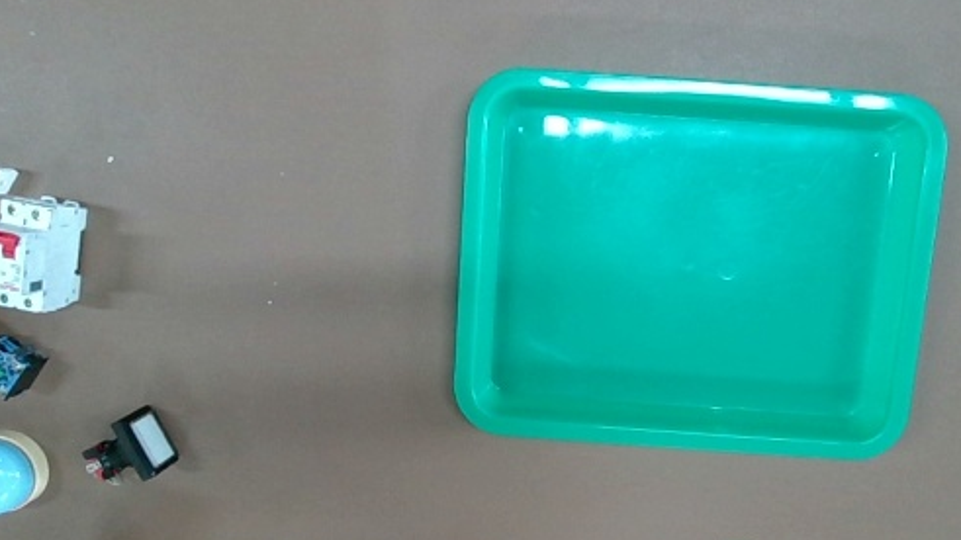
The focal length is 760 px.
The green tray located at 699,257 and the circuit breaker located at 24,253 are 47.1 cm apart.
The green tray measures 32.8 cm across.
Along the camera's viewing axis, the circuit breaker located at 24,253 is 51.1 cm out.
